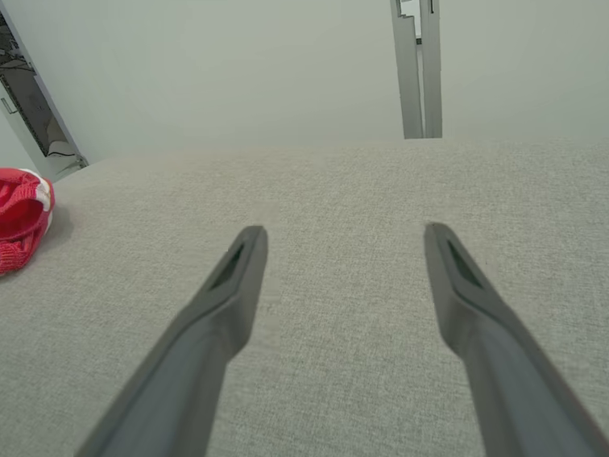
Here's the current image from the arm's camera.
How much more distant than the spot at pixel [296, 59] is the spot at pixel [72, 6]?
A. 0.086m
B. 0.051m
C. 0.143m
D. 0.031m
C
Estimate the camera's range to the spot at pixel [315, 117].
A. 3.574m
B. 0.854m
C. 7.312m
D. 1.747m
B
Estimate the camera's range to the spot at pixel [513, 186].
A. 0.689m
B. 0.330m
B
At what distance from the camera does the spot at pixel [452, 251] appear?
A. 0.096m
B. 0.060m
A
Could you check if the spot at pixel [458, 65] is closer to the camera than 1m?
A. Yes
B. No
A
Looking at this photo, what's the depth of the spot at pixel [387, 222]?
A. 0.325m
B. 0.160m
A
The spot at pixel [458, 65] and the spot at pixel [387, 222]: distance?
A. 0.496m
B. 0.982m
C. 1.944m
A
